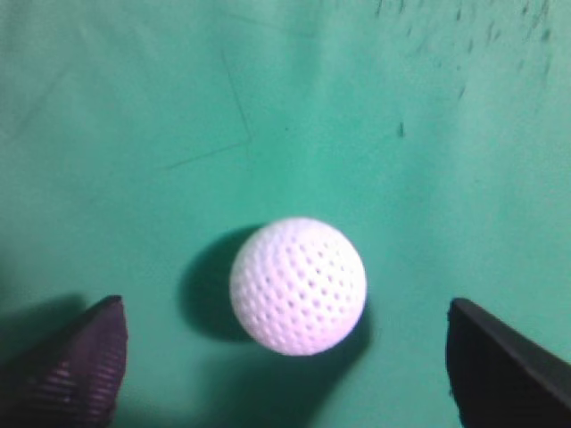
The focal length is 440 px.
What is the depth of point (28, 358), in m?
0.08
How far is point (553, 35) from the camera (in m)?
0.14
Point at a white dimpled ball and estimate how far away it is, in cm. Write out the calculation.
Location: (299, 285)
Endpoints: (298, 218), (298, 355)
Apparent size = 355 - 218 = 137 px
Real size ≈ 4.0 cm
Depth = focal length · real size / apparent size = 440 · 4.0 / 137 = 12.8 cm
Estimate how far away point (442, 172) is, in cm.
14.4
